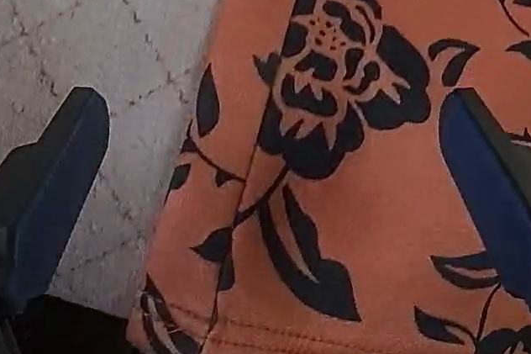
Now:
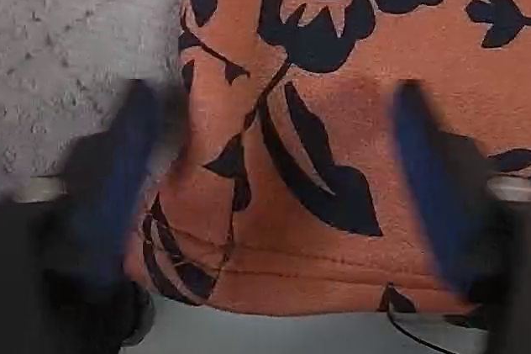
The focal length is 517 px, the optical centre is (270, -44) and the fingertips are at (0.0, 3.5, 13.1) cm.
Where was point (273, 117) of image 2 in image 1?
[273, 215]
